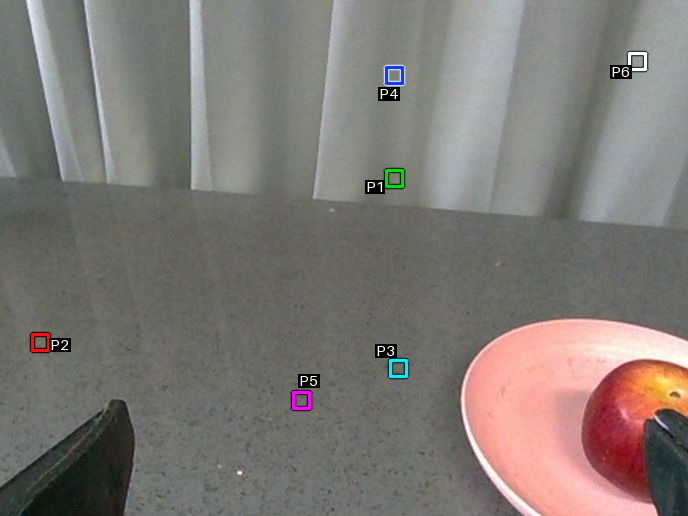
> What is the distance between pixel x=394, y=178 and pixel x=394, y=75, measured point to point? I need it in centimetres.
12.3 cm
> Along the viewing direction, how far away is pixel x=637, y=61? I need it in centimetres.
65.3 cm
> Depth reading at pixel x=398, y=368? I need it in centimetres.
49.2 cm
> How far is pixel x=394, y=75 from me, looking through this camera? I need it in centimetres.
68.5 cm
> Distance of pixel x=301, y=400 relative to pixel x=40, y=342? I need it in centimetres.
23.0 cm
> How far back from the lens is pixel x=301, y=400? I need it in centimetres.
45.8 cm
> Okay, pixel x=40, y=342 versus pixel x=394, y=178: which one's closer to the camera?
pixel x=40, y=342
